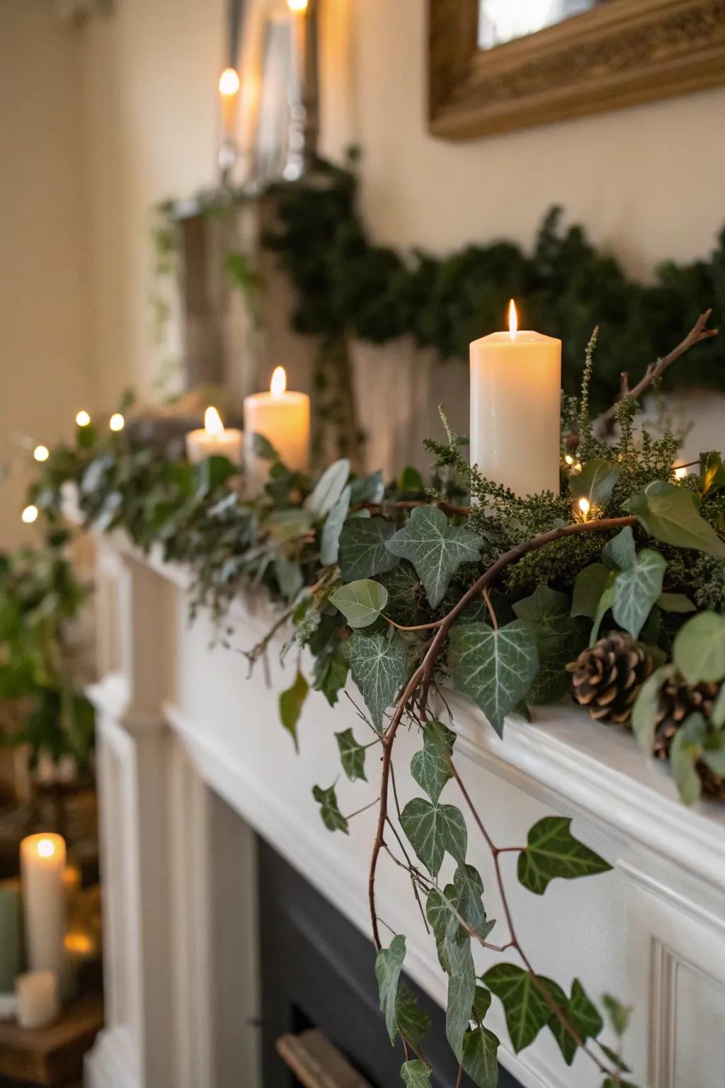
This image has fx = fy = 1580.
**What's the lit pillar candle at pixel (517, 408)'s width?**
68 mm

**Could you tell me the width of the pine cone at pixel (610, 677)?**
59 mm

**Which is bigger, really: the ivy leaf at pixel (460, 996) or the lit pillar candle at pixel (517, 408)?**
the lit pillar candle

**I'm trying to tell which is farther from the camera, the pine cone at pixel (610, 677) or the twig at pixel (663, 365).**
the twig

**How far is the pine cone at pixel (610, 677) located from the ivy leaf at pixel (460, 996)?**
239 mm

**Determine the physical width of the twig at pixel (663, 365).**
9 mm

